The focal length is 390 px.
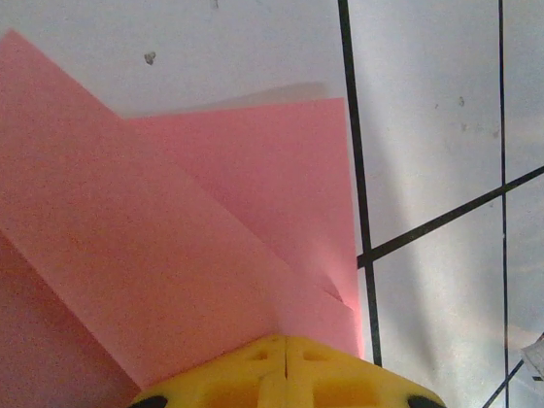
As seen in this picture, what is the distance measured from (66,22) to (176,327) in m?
0.056

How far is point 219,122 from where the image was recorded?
0.080 m

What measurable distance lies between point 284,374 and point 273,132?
0.052 meters

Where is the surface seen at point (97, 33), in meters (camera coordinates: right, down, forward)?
(-0.029, -0.029, 0.065)

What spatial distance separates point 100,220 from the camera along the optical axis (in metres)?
0.065

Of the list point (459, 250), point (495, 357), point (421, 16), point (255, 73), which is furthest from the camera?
point (495, 357)

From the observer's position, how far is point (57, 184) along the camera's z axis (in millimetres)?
61

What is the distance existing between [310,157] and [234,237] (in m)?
0.030

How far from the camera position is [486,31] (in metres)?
0.153

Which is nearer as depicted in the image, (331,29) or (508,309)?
(331,29)

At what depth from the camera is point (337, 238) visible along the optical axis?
4.13 inches

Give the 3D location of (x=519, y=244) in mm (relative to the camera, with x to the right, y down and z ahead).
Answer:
(124, 20, 190)

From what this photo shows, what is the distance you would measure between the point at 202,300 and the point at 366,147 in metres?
0.064

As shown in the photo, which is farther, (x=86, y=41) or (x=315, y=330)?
(x=315, y=330)

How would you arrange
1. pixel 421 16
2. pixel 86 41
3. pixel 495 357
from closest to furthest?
pixel 86 41 → pixel 421 16 → pixel 495 357

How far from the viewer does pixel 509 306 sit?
0.614 ft

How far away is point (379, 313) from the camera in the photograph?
0.120 m

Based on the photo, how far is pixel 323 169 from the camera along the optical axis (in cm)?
10.0

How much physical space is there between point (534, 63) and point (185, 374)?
21.0cm

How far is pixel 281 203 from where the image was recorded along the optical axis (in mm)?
91

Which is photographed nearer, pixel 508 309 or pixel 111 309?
pixel 111 309

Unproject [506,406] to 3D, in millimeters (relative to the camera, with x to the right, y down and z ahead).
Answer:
(123, 106, 195)

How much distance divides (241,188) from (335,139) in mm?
33
